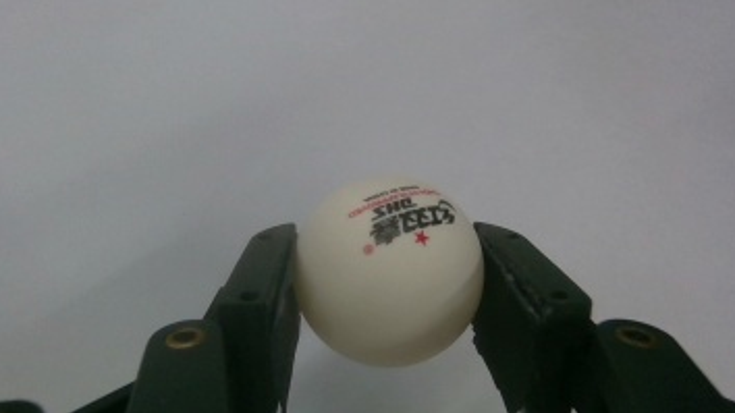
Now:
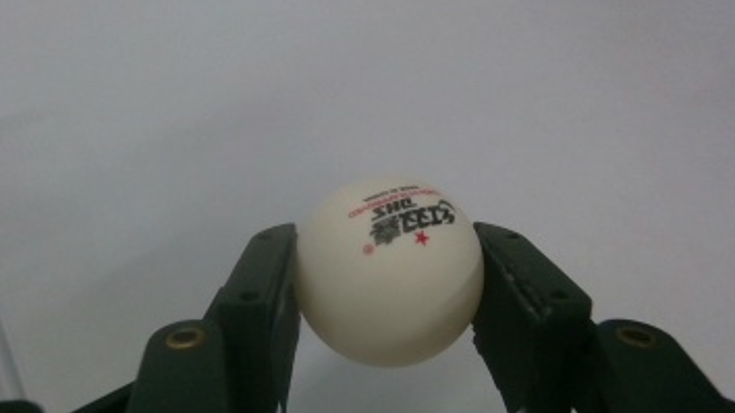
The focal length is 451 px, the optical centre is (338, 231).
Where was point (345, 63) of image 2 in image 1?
[297, 92]
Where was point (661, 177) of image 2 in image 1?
[634, 216]
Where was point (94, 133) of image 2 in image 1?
[7, 174]
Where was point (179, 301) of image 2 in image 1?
[90, 373]
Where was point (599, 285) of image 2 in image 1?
hidden
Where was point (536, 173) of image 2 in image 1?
[501, 214]
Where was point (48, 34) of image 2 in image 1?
out of view
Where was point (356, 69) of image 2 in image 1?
[308, 99]
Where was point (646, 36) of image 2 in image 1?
[618, 62]
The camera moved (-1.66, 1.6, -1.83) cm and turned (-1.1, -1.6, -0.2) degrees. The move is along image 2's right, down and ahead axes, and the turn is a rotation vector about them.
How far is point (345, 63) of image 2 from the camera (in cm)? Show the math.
In image 1: (297, 92)
Lens distortion: small
Without the rotation = (297, 92) rotated by (1.1, 1.6, 0.2) degrees = (310, 83)
Shift in x = 310 − 345 = -35 px
Pixels from centre = 310 − 338 = -28 px
Depth = (focal length × move right − pixels from centre × move ahead) ÷ shift = (451 × (-1.66) − (-28) × (-1.83)) ÷ (-35) = (-748.66 − 51.24) ÷ (-35) = -799.9 ÷ (-35) = 22.9 cm
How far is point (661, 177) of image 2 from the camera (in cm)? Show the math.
In image 1: (634, 216)
Lens distortion: small
Without the rotation = (634, 216) rotated by (1.1, 1.6, 0.2) degrees = (653, 208)
Shift in y = 208 − 177 = 31 px
Pixels from centre = 208 − 231 = -23 px
Depth = (focal length × move down − pixels from centre × move ahead) ÷ shift = (451 × 1.6 − (-23) × (-1.83)) ÷ 31 = (721.6 − 42.09) ÷ 31 = 679.51 ÷ 31 = 21.9 cm
